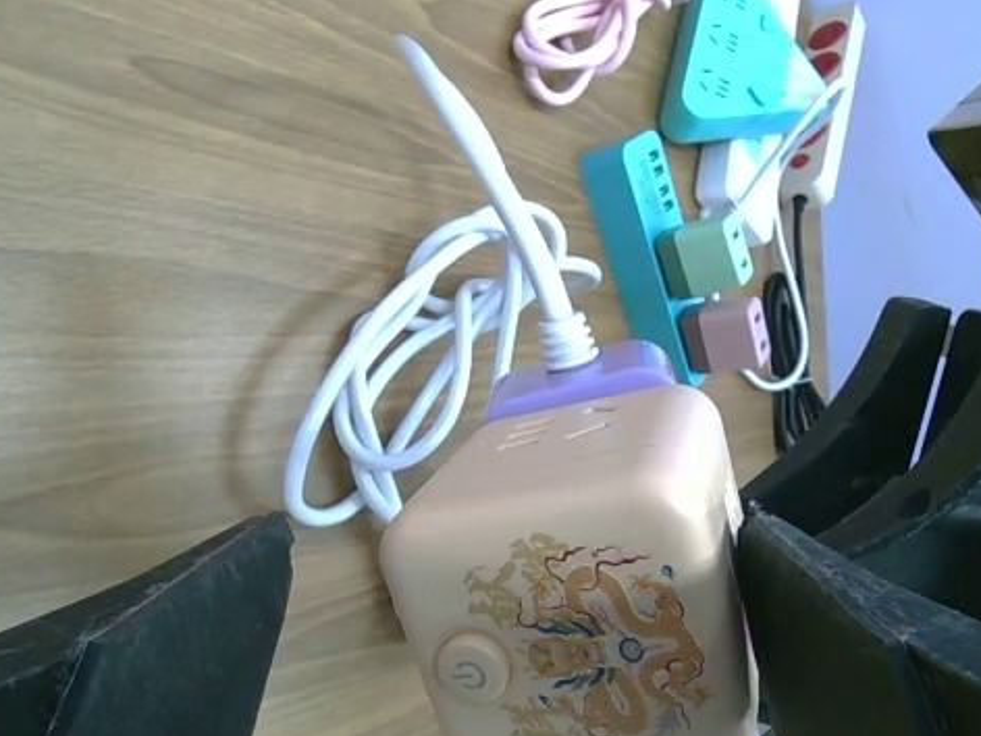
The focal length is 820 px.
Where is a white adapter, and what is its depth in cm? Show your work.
Pixel: (560, 564)
Opposite edges: (408, 636), (732, 570)
Span in the image = √((732 - 408)² + (636 - 570)²) = 331 px
Real span ≈ 5.4 cm
Depth = focal length · real span / span in the image = 820 · 5.4 / 331 = 13.4 cm
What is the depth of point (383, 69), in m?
0.361
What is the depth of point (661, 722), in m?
0.131
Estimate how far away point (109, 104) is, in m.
0.266
